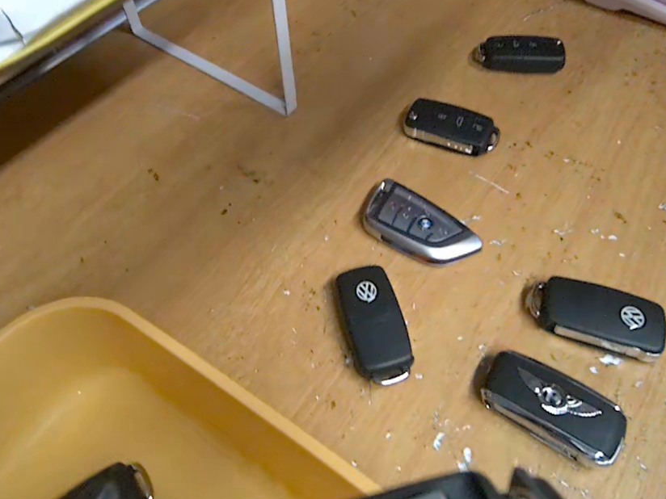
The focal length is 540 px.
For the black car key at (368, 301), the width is 3.3 cm.
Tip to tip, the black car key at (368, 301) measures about 6.5 cm.
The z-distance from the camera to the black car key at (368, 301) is 32.0 cm.
